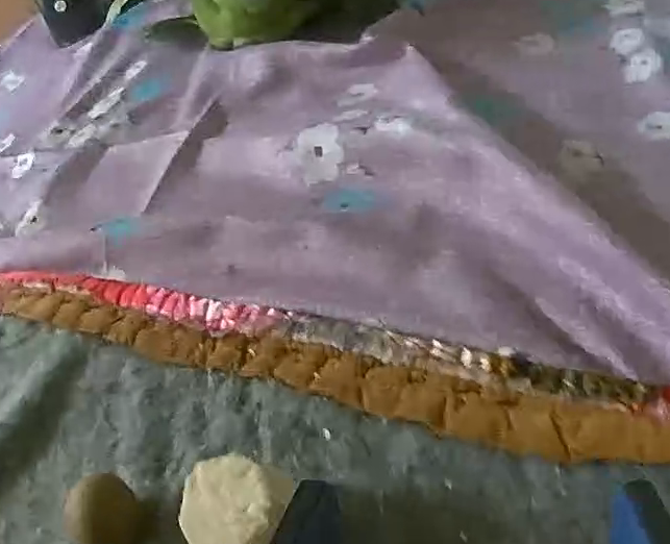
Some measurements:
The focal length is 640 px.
Given the point at 478,497 and the point at 114,213, return the one closer to the camera. the point at 478,497
From where this photo was taken, how far away is the point at 377,100? 26.4 centimetres
depth of the point at 648,138 relative to the point at 126,500, how much more 5.8 centimetres
Distance, the point at 114,213 to the point at 478,497? 20.7 centimetres
What's the depth of the point at 417,503 in this frame? 15.0 centimetres
